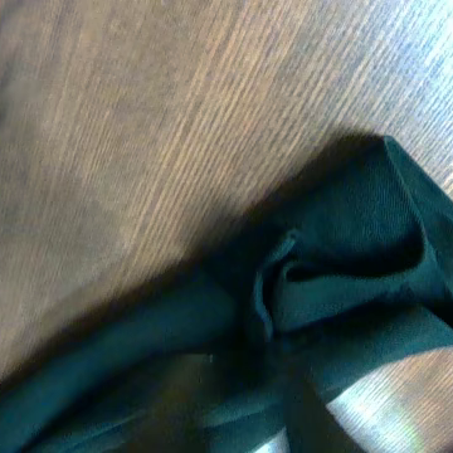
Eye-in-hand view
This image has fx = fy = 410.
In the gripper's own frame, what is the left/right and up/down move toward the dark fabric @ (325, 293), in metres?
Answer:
0.038 m right, then 0.031 m down
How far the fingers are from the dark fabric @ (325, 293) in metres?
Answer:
0.094 m
